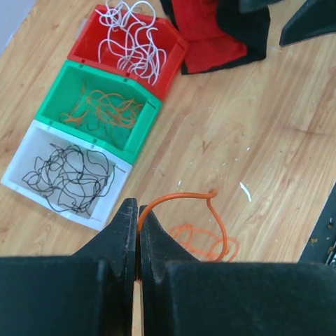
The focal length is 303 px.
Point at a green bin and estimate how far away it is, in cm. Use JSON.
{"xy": [98, 108], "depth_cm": 54.1}
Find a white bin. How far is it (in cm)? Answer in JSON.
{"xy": [24, 155], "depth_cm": 51.1}
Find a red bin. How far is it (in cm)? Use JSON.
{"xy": [175, 70], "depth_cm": 52.9}
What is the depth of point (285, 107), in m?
0.502
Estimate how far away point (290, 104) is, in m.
0.501
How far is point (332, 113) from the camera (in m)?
0.482
